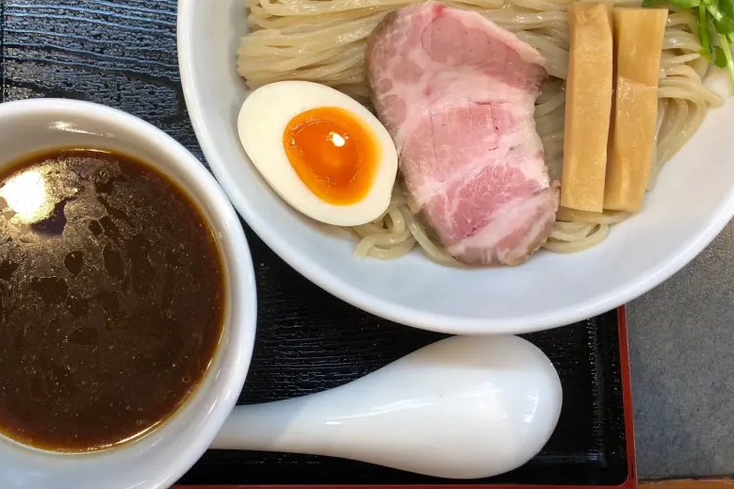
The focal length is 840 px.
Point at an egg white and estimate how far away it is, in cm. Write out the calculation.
Position in the image: (275, 160)
Endpoints: (247, 98), (384, 211)
Span in the image = sqrt((384 - 247)**2 + (211 - 98)**2) = 178 px
Real span ~ 5.8 cm
Distance = focal length * real span / span in the image = 840 * 5.8 / 178 = 27.4 cm
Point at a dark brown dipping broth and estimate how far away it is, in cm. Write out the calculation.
Position in the image: (77, 300)
Endpoints: (4, 432), (148, 167)
Span in the image = sqrt((148 - 4)**2 + (432 - 167)**2) = 302 px
Real span ~ 8.9 cm
Distance = focal length * real span / span in the image = 840 * 8.9 / 302 = 24.8 cm
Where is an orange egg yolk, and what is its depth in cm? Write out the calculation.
Position in the image: (333, 154)
Endpoints: (300, 114), (366, 195)
Span in the image = sqrt((366 - 300)**2 + (195 - 114)**2) = 104 px
Real span ~ 3.4 cm
Distance = focal length * real span / span in the image = 840 * 3.4 / 104 = 27.5 cm
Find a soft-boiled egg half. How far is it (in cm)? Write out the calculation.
Position in the image: (318, 151)
Endpoints: (249, 96), (388, 205)
Span in the image = sqrt((388 - 249)**2 + (205 - 96)**2) = 177 px
Real span ~ 5.8 cm
Distance = focal length * real span / span in the image = 840 * 5.8 / 177 = 27.5 cm
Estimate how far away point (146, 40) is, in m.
0.302
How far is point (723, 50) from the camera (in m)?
0.271
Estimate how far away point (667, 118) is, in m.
0.287
